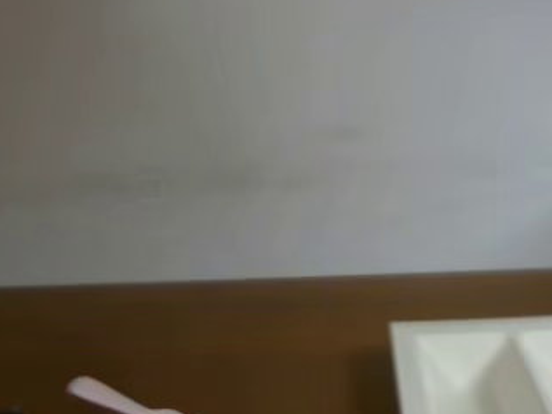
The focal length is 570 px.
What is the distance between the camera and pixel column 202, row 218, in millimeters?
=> ~661 mm
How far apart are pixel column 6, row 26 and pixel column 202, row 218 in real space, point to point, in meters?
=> ~0.296 m
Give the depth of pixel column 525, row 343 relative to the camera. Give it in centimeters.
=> ~41.9 cm
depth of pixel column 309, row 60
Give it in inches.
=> ~23.3 in
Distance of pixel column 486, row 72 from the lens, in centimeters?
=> ~56.6 cm
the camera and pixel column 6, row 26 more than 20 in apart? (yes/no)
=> yes
